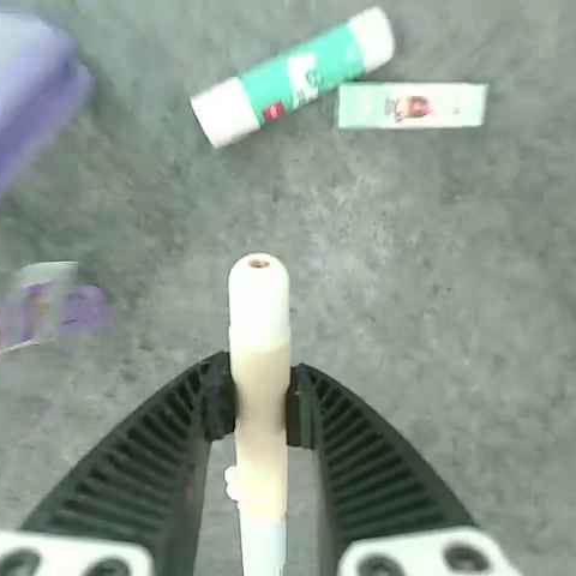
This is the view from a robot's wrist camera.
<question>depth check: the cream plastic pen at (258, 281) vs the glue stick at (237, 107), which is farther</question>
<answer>glue stick</answer>
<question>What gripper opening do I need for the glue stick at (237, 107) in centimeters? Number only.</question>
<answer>2.0</answer>
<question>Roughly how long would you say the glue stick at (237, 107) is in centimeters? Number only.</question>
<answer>8.2</answer>
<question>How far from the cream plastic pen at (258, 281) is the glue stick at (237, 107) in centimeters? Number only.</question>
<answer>12.0</answer>
